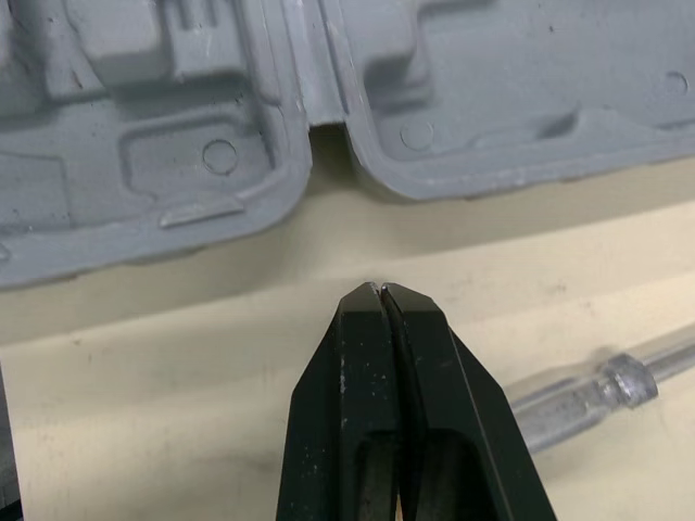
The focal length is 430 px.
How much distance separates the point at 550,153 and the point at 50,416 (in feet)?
0.405

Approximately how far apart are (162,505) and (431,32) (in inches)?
4.95

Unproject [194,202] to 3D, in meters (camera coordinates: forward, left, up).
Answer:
(0.077, 0.028, 0.011)

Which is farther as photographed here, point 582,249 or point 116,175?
point 582,249

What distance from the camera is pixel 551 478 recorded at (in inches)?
4.04

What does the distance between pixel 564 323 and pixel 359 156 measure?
0.227 ft

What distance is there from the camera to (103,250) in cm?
7.6

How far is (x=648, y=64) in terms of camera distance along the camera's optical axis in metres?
0.108

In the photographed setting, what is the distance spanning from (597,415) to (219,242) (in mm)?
101

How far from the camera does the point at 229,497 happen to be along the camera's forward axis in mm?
94

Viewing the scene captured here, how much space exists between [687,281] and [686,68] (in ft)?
0.184

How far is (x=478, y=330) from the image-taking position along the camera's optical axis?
105mm

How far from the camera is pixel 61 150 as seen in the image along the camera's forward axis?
0.291ft

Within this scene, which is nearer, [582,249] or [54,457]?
[54,457]

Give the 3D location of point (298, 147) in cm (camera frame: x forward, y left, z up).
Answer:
(7.9, 0.9, 2.1)

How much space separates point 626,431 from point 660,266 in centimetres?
4.5

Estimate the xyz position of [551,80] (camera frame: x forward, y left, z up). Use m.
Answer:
(0.105, -0.051, 0.045)

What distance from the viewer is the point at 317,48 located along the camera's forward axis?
8.7 cm

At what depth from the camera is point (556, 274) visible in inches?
4.28

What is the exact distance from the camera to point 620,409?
10.6cm
